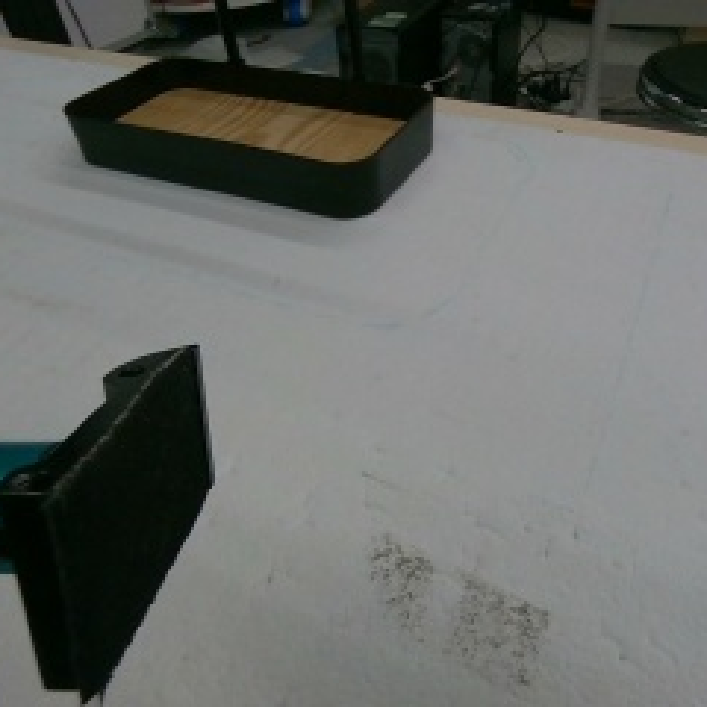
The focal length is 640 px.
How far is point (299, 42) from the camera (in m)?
2.535
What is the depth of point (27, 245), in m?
0.307
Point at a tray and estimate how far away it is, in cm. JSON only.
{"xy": [307, 163], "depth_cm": 30.1}
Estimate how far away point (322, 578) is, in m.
0.179
